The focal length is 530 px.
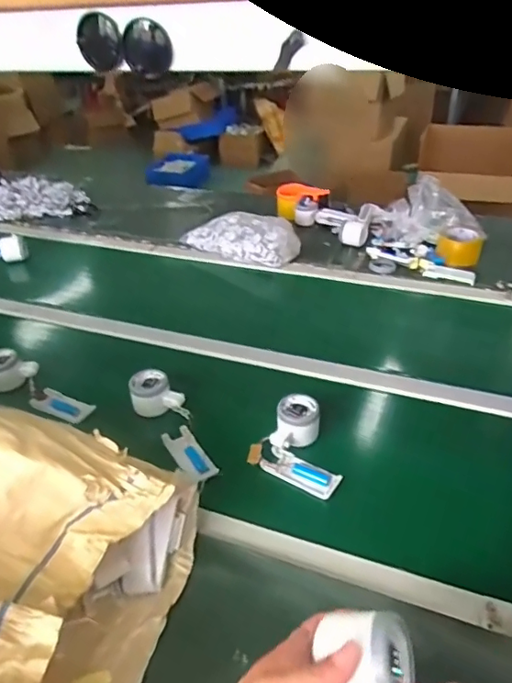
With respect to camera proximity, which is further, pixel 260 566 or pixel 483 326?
pixel 483 326

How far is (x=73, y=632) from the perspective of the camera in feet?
1.792

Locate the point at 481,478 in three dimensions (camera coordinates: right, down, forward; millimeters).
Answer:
(397, 242, 937)

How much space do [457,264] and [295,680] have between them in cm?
108.2

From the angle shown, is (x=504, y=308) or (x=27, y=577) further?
(x=504, y=308)

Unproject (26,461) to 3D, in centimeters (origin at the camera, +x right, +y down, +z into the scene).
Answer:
(-22.8, 11.9, 52.8)

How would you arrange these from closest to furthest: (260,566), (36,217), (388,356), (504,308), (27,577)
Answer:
(27,577), (260,566), (504,308), (388,356), (36,217)

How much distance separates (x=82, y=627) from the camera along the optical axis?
1.800ft

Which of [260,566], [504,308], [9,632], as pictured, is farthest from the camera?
[504,308]

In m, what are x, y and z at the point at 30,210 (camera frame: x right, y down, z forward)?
(-0.720, -0.418, 1.702)

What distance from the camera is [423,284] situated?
3.956ft

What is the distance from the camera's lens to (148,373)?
843mm

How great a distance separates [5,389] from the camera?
932mm

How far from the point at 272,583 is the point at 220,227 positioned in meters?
0.983

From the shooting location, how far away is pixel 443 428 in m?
0.979

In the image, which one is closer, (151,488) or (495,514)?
(151,488)

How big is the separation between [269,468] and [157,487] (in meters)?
0.208

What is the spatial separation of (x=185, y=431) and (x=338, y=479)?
0.232 meters

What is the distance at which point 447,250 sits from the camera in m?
1.235

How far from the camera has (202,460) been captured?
0.725 meters

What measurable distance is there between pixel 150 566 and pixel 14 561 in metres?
0.139

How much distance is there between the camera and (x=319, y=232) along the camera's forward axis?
1.455m

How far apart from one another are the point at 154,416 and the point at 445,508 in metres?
0.538
